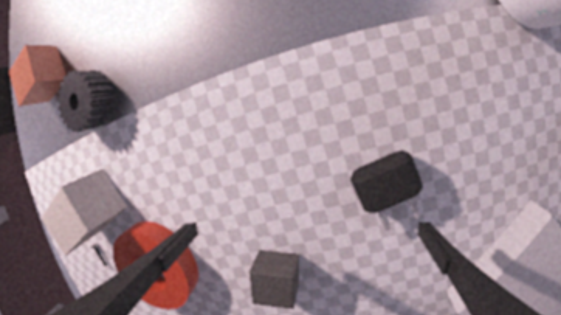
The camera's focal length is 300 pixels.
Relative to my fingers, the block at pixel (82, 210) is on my left.
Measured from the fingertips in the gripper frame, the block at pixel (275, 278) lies 2.0 centimetres to the left, 4.2 centimetres down and 2.2 centimetres forward.
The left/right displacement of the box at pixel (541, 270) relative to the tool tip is 15.5 centimetres to the right.
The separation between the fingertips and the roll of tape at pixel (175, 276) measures 11.5 centimetres.
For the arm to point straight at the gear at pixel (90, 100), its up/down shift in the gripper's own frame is 6.4 centimetres up.
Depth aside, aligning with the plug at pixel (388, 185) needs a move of 4.1 centimetres to the right and 1.5 centimetres up.
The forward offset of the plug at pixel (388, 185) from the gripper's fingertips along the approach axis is 2.2 centimetres.
